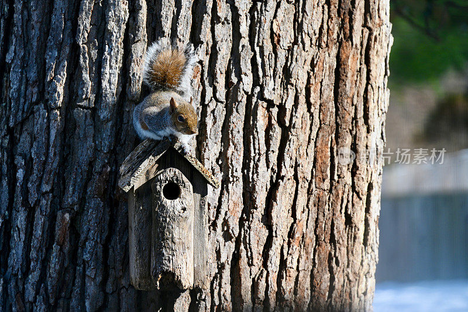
### At what distance from the camera does the weathered wood plank located at x=173, y=231 appear? Roughly is fine.
1139 millimetres.

### Depth of the squirrel located at x=167, y=94 from the viewer? Roughly is fine.
1229 millimetres.

### Along the viewing direction, how far away is the birdhouse roof located at x=150, y=158? Roughly is fine.
1144 millimetres.

### Not the pixel distance, the real one: how far is the birdhouse roof located at x=150, y=158 from the squirrel located at x=167, y=94? Roughly is fine.
142 millimetres.

### I'm checking: the birdhouse located at x=167, y=216 further than 2600 millimetres from the camera? (Y/N)
N.

### How far away does the surface at x=152, y=148 sit from the point where this was shot? Roughly is fine.
1157 millimetres.

### how far away is the weathered wood plank located at x=173, y=231 from the birdhouse located at x=167, y=216
Roughly is fine.
26 millimetres.

